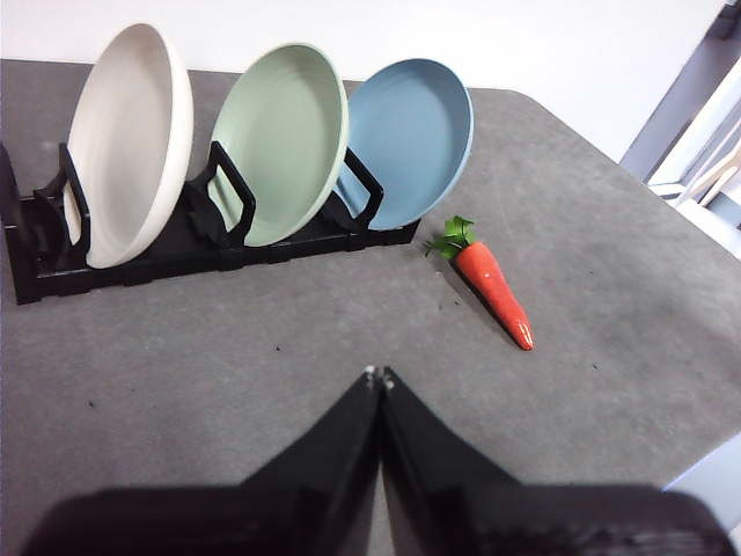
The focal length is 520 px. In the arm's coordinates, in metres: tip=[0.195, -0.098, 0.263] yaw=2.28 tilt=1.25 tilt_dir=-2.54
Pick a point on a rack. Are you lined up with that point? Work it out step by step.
Rack: at (175, 239)
Going straight down, the gripper lands: below the image
Error right in the image ≈ -0.134 m
Error up in the image ≈ 0.339 m
Image right, in the arm's axes = (cos(yaw), sin(yaw)) = (cos(2.28), sin(2.28)) = (-0.651, 0.759)
Image up, in the arm's axes = (-sin(yaw), cos(yaw)) = (-0.759, -0.651)
Move = error right * image right + error up * image up = -0.134 * (-0.651, 0.759) + 0.339 * (-0.759, -0.651) = (-0.170, -0.322) m
Goal = tip + move = (0.195, -0.098) + (-0.170, -0.322) = (0.025, -0.420) m
Distance to move = sqrt((-0.170)^2 + (-0.322)^2) = 0.364 m
Lined up (within 0.02 m)? 0.364 >= 0.02, so no
